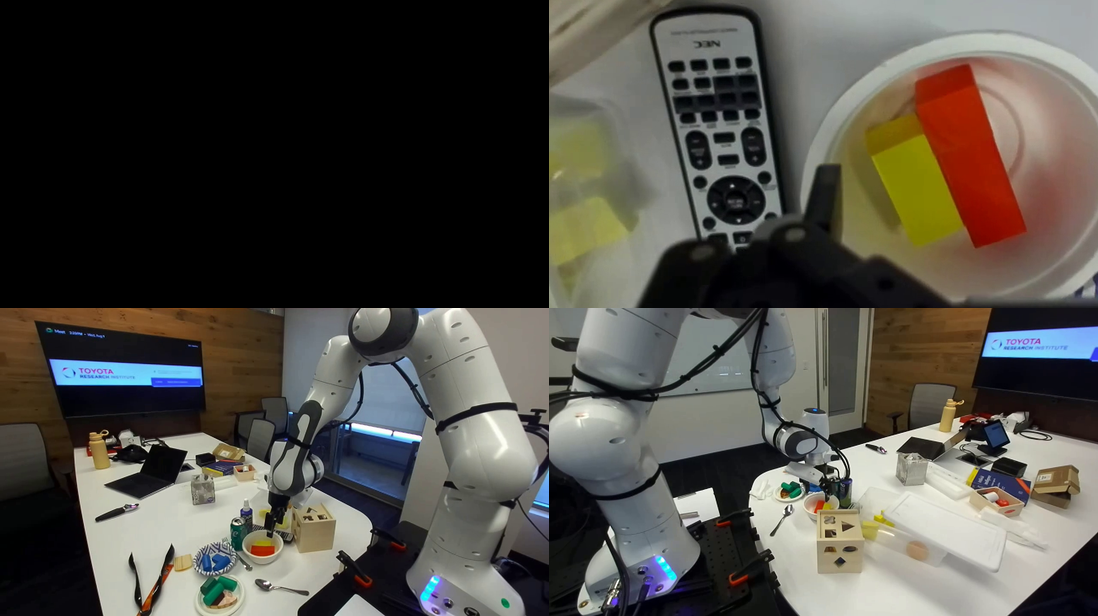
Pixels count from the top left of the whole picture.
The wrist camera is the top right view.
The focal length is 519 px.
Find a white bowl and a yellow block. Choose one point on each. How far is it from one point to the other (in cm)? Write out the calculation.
White bowl: at (1074, 165), depth ≈ 26.1 cm
Yellow block: at (917, 183), depth ≈ 25.7 cm
Difference in the image plane ≈ 7.9 cm
Depth difference = 26.1 - 25.7 = 0.4 cm
Distance = sqrt(difference in the image plane^2 + depth difference^2) = sqrt(7.9^2 + 0.4^2) = 7.9 cm
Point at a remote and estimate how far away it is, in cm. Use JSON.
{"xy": [715, 116], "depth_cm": 25.5}
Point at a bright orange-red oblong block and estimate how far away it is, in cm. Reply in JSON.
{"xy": [971, 159], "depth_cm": 25.2}
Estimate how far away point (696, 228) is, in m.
0.281
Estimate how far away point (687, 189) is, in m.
0.271
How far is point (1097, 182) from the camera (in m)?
0.248
